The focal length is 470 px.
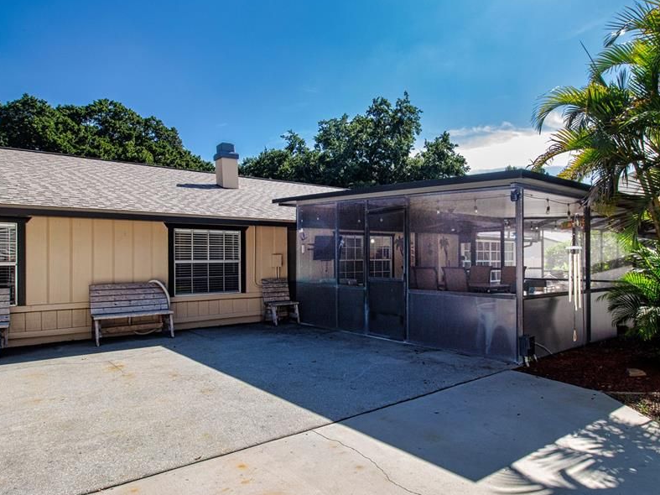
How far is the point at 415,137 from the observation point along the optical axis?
2596cm

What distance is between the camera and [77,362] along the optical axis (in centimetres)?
694

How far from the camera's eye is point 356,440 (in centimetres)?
394

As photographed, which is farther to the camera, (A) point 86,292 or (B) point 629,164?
(A) point 86,292

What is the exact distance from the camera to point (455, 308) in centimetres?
711

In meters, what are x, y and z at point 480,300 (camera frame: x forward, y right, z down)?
(6.77, 2.19, 0.77)

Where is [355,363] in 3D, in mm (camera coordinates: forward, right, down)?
(6584, 368, 1620)

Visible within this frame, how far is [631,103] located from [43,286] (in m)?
9.38

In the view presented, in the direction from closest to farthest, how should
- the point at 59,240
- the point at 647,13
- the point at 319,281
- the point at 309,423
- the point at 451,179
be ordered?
1. the point at 309,423
2. the point at 647,13
3. the point at 451,179
4. the point at 59,240
5. the point at 319,281

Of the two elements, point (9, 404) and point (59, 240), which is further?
point (59, 240)

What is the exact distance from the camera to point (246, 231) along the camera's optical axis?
10340mm

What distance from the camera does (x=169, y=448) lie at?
383cm

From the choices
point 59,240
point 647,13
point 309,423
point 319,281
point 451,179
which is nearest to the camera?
point 309,423

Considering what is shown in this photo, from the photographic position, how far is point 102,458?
3669 millimetres

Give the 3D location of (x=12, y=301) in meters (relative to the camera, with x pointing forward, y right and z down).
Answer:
(7.86, -5.20, 0.88)

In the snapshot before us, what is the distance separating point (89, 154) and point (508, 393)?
28088 mm

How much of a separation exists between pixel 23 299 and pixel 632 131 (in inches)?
368

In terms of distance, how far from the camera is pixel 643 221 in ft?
23.3

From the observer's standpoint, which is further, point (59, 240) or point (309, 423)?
point (59, 240)

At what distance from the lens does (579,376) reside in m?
5.79

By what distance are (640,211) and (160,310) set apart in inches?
306

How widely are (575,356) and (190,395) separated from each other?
5362mm

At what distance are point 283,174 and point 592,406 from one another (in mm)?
24337
